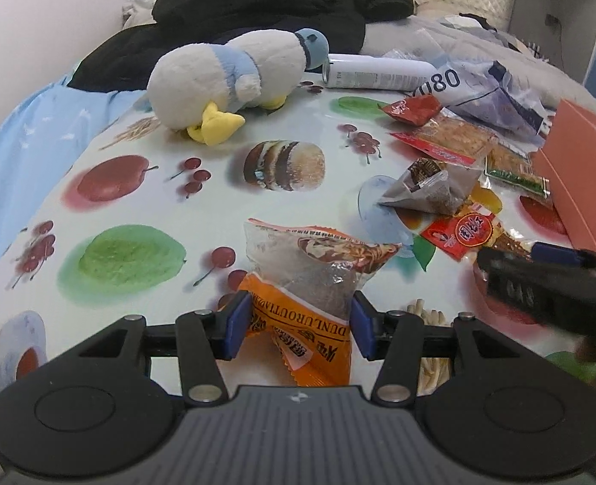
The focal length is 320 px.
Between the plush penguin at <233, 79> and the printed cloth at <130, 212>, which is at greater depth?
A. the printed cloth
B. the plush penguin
B
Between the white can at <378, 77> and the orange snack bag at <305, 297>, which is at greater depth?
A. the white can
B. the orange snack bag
A
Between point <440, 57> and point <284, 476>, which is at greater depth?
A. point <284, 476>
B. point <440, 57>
B
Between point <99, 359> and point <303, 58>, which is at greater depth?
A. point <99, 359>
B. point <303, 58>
B
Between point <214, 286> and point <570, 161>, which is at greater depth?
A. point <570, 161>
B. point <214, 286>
A
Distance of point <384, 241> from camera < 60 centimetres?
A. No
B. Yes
B
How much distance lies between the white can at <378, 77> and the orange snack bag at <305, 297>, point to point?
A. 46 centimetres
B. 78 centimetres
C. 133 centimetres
A
